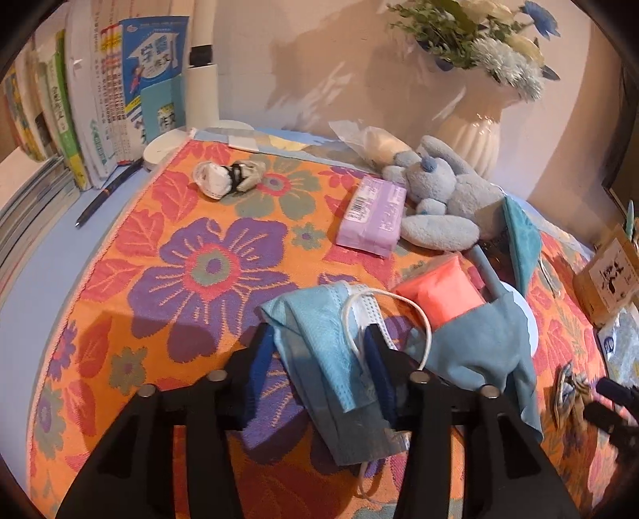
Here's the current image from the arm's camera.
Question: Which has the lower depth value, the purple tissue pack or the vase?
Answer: purple tissue pack

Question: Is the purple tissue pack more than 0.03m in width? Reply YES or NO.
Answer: YES

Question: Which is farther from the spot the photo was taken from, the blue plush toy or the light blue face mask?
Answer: blue plush toy

